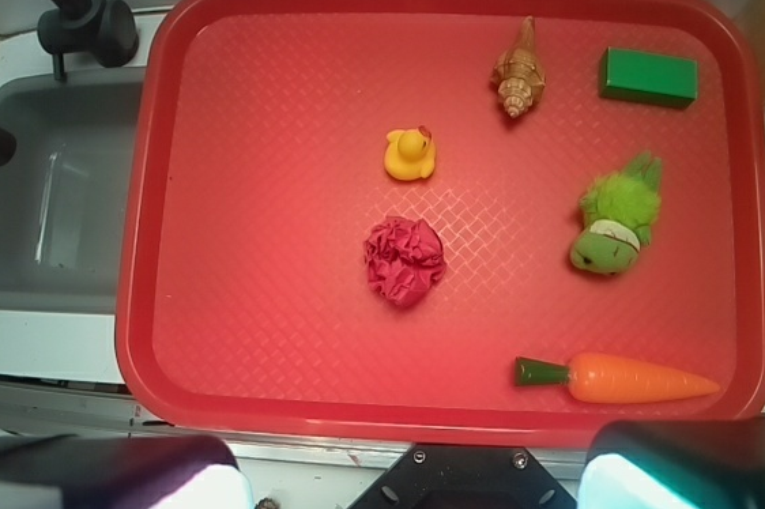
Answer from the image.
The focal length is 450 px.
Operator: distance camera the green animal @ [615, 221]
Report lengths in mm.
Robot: 255
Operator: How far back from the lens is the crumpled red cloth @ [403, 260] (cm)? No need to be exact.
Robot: 26
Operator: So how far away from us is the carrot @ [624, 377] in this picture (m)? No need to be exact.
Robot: 0.26
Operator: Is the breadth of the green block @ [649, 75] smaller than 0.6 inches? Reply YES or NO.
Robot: NO.
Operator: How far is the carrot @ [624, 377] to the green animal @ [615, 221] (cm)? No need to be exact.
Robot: 9
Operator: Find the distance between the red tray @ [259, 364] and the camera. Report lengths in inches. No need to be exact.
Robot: 11
